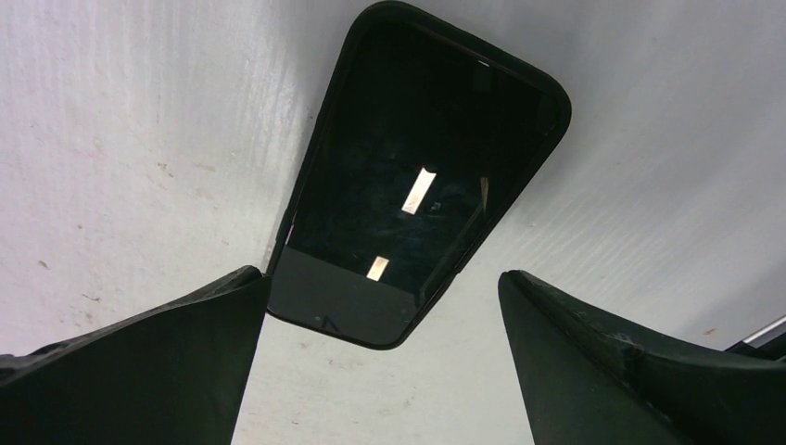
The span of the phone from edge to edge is 7.7 cm.
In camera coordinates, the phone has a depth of 13.3 cm.
